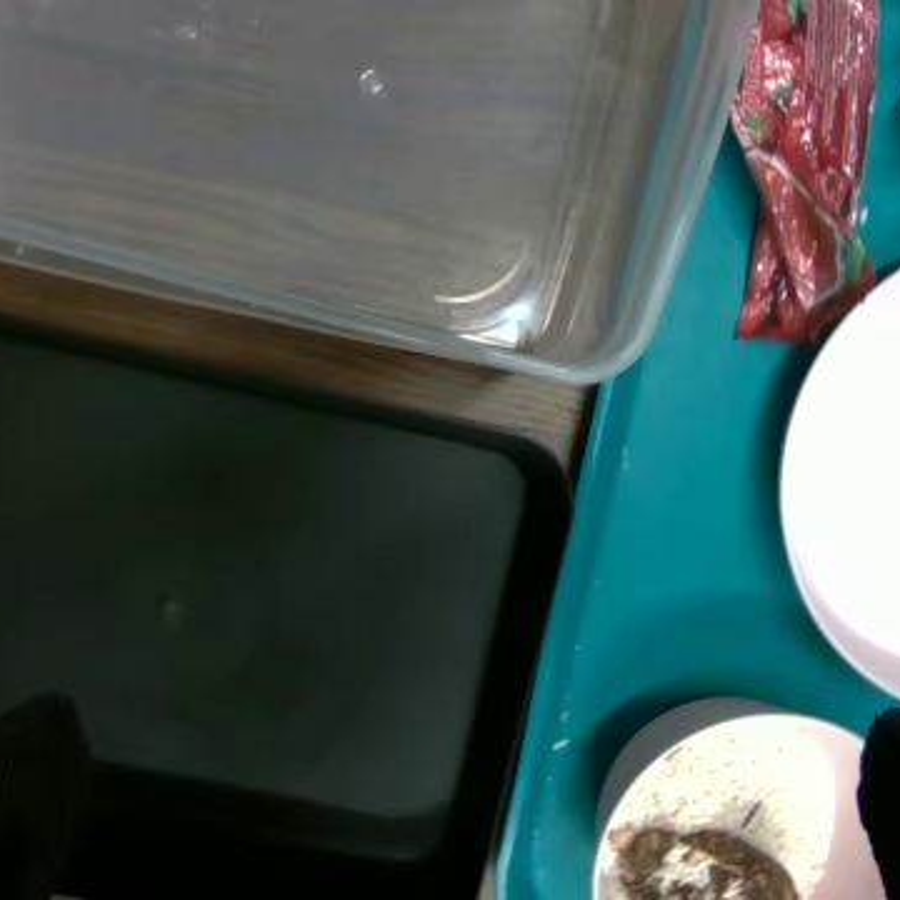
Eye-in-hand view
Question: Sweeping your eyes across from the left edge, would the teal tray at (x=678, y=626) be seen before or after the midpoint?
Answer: After.

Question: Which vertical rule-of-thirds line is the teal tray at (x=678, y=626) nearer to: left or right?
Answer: Right.

